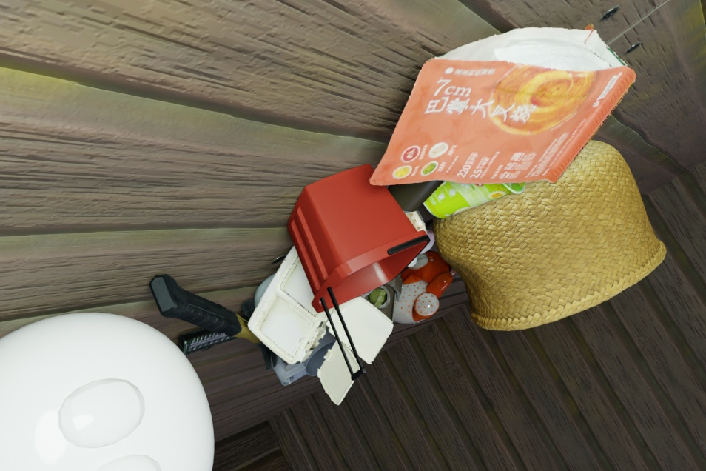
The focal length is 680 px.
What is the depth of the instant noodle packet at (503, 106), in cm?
65.8
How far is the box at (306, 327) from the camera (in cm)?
88.4
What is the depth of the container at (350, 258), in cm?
75.6
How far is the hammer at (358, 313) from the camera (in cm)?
131.9
